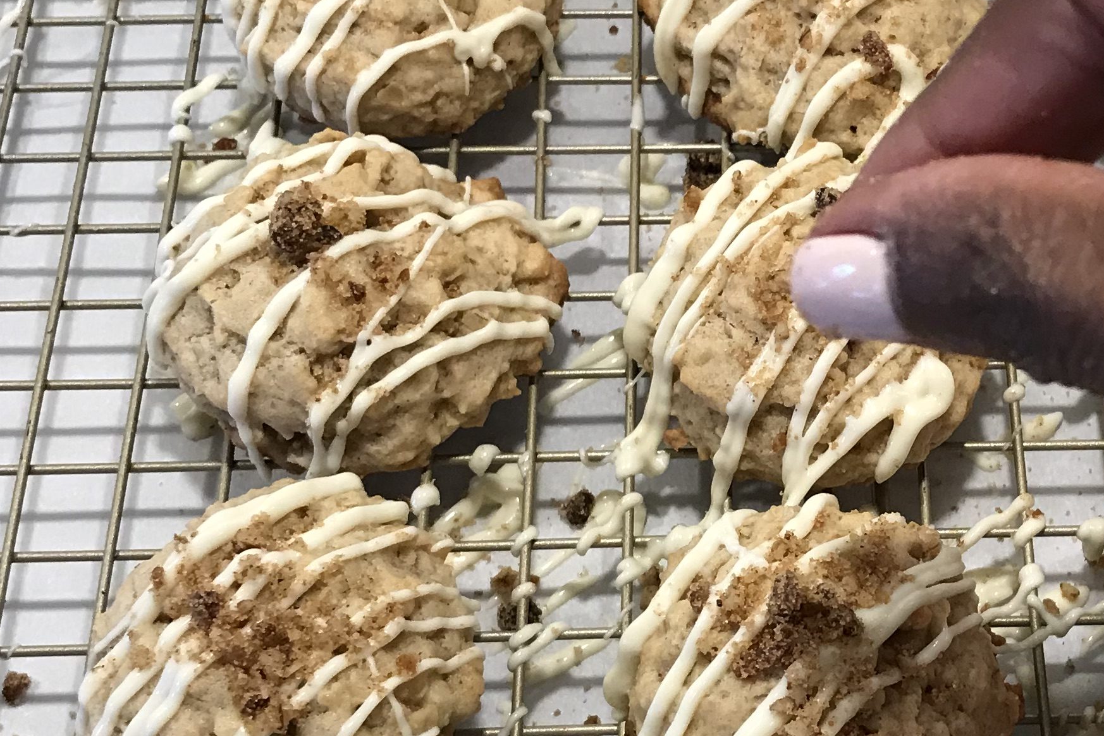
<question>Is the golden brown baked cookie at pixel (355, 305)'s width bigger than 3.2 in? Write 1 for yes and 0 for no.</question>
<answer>0</answer>
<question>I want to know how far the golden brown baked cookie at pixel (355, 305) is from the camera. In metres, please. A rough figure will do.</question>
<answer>Maybe 0.36 m.</answer>
